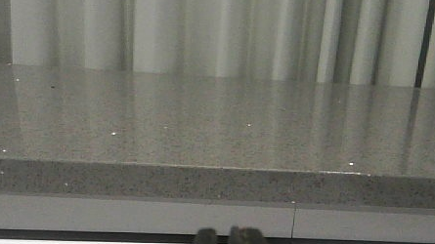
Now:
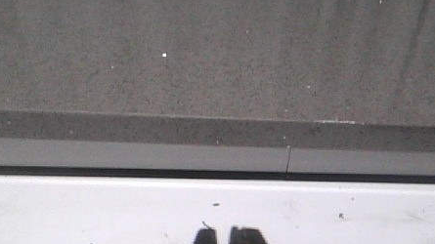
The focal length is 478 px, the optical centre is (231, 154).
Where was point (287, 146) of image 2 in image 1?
[292, 202]
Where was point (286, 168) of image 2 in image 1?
[291, 233]
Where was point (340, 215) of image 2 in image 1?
out of view
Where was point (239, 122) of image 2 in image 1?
[241, 173]
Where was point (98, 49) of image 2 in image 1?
[99, 123]
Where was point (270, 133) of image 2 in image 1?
[274, 186]
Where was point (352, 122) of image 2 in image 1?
[357, 173]
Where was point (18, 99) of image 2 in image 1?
[14, 151]
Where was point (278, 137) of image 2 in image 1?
[282, 190]
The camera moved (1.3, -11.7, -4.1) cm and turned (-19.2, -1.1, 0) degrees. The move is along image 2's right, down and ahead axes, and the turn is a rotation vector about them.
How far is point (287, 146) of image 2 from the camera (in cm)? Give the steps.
In image 1: (292, 202)
Lens distortion: small
Without the rotation = (292, 202) rotated by (19.2, 1.1, 0) degrees = (303, 39)
Parallax in y = 39 - 146 = -107 px
Pixels from centre = 39 - 154 = -115 px
Depth = (focal length * move down - pixels from centre * move ahead) / parallax = (478 * (-11.7) - (-115) * (-4.1)) / (-107) = (-5592.6 - 471.5) / (-107) = -6064.1 / (-107) = 56.7 cm
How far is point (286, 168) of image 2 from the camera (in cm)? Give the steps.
In image 1: (291, 233)
Lens distortion: small
Without the rotation = (291, 233) rotated by (19.2, 1.1, 0) degrees = (301, 71)
Parallax in y = 71 - 168 = -97 px
Pixels from centre = 71 - 154 = -83 px
Depth = (focal length * move down - pixels from centre * move ahead) / parallax = (478 * (-11.7) - (-83) * (-4.1)) / (-97) = (-5592.6 - 340.3) / (-97) = -5932.9 / (-97) = 61.2 cm
